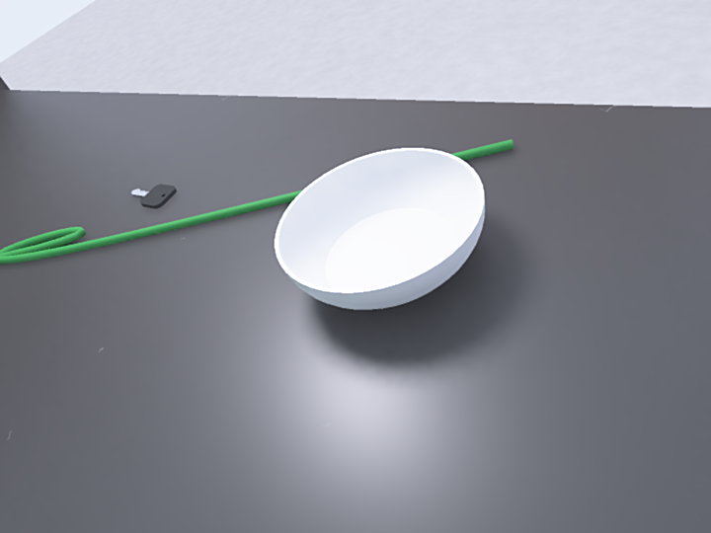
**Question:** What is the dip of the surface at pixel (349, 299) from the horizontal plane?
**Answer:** roughly 80°

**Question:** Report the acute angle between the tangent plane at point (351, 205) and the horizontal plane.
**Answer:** roughly 48°

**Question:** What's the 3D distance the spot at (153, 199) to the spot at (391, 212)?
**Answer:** roughly 233 mm

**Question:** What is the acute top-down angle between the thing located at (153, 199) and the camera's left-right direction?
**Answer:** roughly 31°

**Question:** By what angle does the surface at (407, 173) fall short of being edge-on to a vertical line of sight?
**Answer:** roughly 26°

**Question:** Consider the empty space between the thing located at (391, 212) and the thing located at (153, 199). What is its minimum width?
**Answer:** roughly 177 mm

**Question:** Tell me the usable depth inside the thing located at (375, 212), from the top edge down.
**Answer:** roughly 34 mm

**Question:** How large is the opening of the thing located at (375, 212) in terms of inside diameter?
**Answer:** roughly 125 mm

